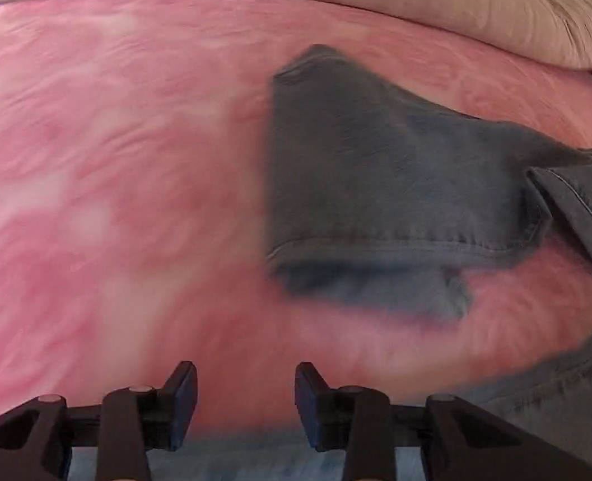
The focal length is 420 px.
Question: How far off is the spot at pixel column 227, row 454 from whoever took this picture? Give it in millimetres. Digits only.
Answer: 157

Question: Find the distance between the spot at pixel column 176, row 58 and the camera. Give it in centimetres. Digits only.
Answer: 33.5

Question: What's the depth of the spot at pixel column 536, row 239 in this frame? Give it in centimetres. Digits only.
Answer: 28.3

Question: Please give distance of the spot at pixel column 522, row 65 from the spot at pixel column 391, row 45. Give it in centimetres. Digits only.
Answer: 23.5

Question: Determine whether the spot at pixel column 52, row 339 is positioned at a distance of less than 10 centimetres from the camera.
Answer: no

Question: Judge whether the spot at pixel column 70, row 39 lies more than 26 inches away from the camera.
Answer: no

